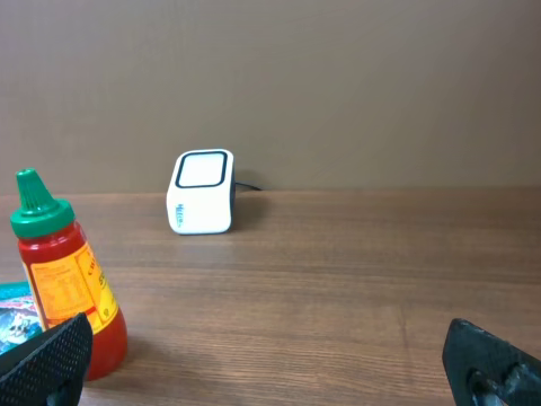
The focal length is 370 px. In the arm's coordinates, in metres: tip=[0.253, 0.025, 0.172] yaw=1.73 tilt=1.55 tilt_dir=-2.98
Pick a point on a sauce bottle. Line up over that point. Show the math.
Sauce bottle: pixel (67, 281)
Going straight down, the gripper lands: below the image
Offset right in the image ≈ -0.154 m
Offset up in the image ≈ 0.144 m
Image right, in the arm's axes = (cos(yaw), sin(yaw)) = (cos(1.73), sin(1.73)) = (-0.159, 0.987)
Image up, in the arm's axes = (-sin(yaw), cos(yaw)) = (-0.987, -0.159)
Move = offset right · image right + offset up · image up = -0.154 · (-0.159, 0.987) + 0.144 · (-0.987, -0.159) = (-0.118, -0.175) m
Target = tip + move = (0.253, 0.025) + (-0.118, -0.175) = (0.135, -0.150) m
Length of the move = √((-0.118)² + (-0.175)²) = 0.211 m
Lined up already (within 0.02 m)? 0.211 ≥ 0.02, so no
